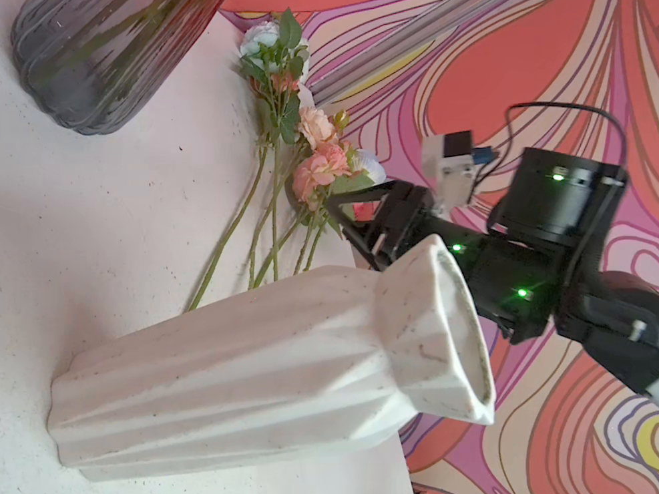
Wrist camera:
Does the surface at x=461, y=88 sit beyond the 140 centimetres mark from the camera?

no

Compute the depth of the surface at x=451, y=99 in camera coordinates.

Around 86 centimetres.

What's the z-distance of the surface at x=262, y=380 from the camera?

18 centimetres from the camera.

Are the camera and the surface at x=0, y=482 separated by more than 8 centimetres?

yes

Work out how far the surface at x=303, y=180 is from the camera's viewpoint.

Estimated at 65 centimetres.

